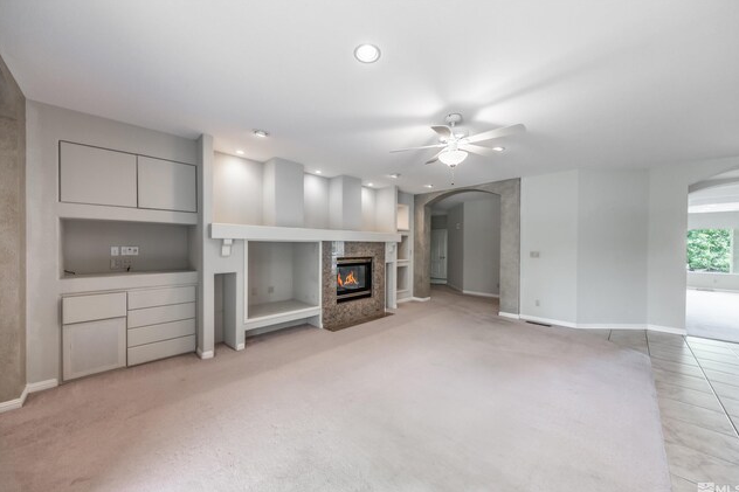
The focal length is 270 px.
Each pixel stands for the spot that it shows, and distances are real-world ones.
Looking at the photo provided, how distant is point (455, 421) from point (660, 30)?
120 inches

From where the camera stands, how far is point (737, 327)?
191 inches

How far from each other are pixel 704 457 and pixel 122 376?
508 cm

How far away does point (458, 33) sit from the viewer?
1728 millimetres

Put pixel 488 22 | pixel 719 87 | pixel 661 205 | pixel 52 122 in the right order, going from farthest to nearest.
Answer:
pixel 661 205 → pixel 52 122 → pixel 719 87 → pixel 488 22

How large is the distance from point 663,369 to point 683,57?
3.33 m

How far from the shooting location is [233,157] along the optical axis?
4324mm

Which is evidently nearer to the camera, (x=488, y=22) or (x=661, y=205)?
(x=488, y=22)

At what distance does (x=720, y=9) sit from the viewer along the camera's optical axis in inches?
59.9

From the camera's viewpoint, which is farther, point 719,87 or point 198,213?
point 198,213

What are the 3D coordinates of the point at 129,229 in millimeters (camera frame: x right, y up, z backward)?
(-3114, 212, -3519)

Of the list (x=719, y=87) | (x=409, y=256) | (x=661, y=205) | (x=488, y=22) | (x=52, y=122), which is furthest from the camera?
(x=409, y=256)

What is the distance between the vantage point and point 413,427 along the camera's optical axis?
2.12m

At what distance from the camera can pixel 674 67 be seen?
2025mm

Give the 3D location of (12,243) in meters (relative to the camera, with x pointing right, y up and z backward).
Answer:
(-3.05, 0.02, -2.32)

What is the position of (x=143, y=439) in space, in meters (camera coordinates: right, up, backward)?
(-1.64, -1.40, -1.96)

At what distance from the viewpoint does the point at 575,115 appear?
9.16ft

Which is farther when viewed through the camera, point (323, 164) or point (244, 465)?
point (323, 164)

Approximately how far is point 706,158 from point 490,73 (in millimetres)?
4624

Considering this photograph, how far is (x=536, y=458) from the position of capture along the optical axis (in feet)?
5.95

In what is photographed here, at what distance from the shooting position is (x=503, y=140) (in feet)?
11.5

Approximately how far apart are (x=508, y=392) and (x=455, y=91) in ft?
9.47

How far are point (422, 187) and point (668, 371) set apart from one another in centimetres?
488
